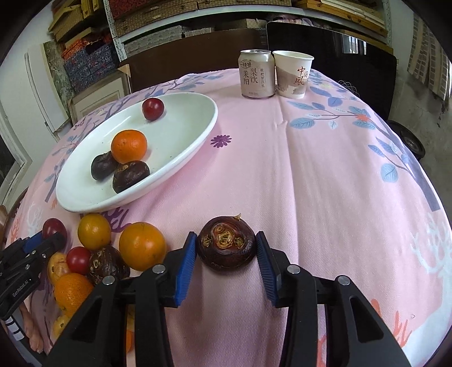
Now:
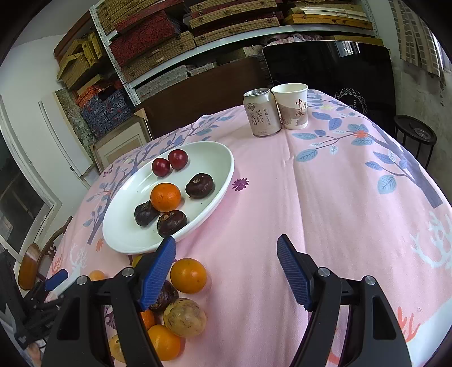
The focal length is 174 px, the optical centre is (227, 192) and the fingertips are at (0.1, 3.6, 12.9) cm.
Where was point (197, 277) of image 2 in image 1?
[153, 250]
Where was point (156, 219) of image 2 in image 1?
[114, 171]
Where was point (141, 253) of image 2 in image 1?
[89, 212]
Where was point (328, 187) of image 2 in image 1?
[326, 159]
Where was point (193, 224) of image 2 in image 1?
[155, 178]
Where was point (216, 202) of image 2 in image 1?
[186, 155]
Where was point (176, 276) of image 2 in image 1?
[126, 246]
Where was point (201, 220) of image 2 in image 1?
[166, 174]
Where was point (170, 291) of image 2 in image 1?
[118, 265]
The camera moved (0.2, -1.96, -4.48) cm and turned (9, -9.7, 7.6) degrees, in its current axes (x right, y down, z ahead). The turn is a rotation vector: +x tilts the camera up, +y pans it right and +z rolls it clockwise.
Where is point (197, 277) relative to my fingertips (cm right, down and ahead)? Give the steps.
In image 1: (153, 250)
Lens distortion: too large to triangulate
Estimated depth ≈ 15.2 cm
Right of the camera ≈ -2.8 cm
Down from the camera ≈ 8.1 cm
From the fingertips = (right, down, depth) - fingertips = (-2.8, 8.1, 15.2) - (0.1, 3.6, 12.9) = (-2.9, 4.5, 2.3) cm
Between the fingers? no
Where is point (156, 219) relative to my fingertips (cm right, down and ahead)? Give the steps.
In image 1: (114, 171)
Lens distortion: too large to triangulate
Estimated depth ≈ 25.4 cm
Right of the camera ≈ -11.0 cm
Down from the camera ≈ 4.2 cm
From the fingertips = (right, down, depth) - fingertips = (-11.0, 4.2, 25.4) - (0.1, 3.6, 12.9) = (-11.1, 0.6, 12.5) cm
Between the fingers? no
